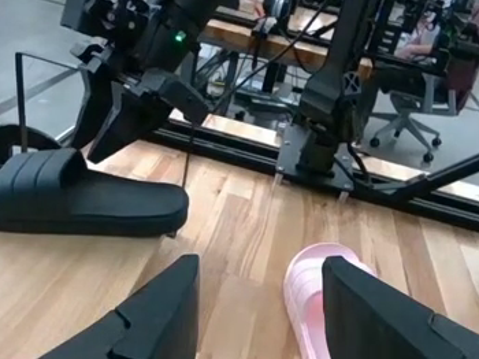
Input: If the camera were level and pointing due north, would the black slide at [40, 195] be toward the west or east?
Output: west
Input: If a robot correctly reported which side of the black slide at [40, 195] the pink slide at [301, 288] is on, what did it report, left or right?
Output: right
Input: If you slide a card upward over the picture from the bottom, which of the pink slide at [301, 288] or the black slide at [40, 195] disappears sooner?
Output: the pink slide
